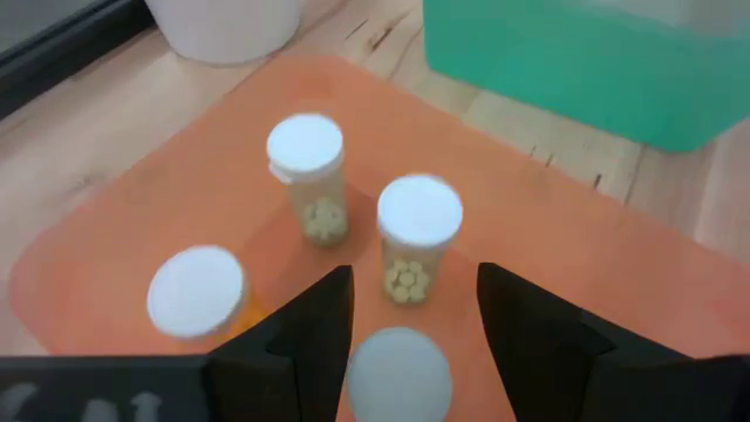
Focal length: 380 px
### how far left-right is the white-capped bottle at (399, 374) relative to the hand
No need to be exact. Say it as you would aloud.
Left five millimetres

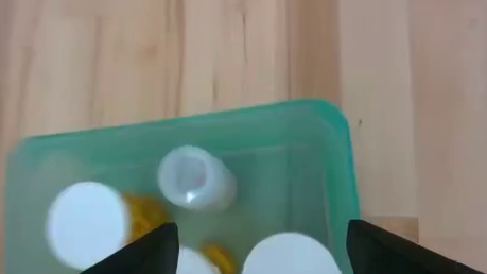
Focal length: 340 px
### how far left-right is the green bin at (332, 141) relative to the hand
No need to be exact. Say it as you would aloud.
Right fifty-seven millimetres

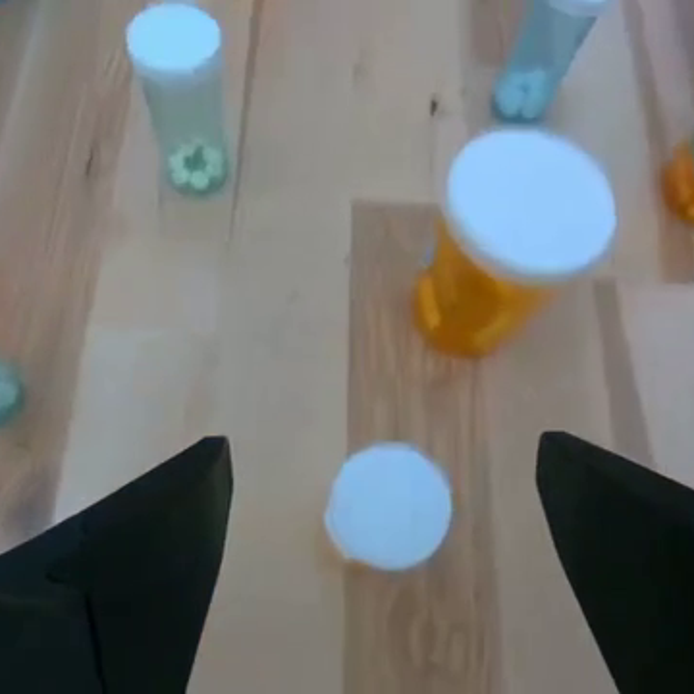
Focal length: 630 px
### how far left-right is the wide orange bottle at (521, 232) relative to the hand
No need to be exact. Say it as you would aloud.
Right thirty-nine millimetres

